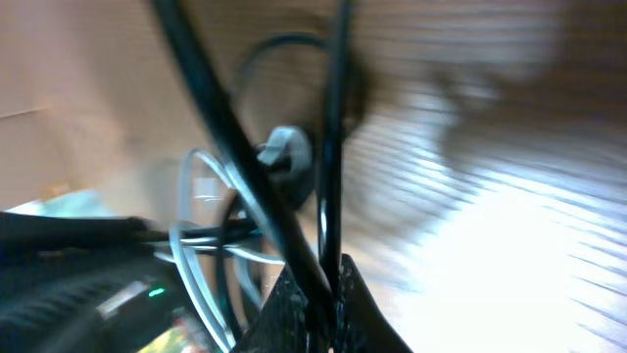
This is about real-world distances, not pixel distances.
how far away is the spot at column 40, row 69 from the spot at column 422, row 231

~71cm

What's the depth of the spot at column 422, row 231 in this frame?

~13cm

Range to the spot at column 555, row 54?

~8cm

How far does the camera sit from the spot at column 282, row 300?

~7cm

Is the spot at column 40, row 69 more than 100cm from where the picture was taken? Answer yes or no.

No

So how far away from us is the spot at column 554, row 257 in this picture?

~10cm

